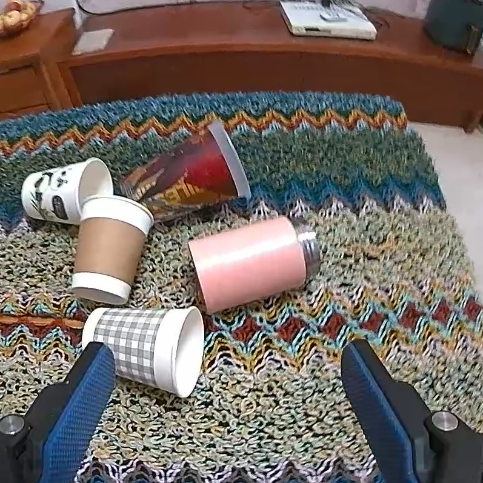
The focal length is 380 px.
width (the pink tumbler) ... 2.4 inches
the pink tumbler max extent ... 4.1 inches
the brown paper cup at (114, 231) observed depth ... 12.3 inches
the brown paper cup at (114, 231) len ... 3.7 inches
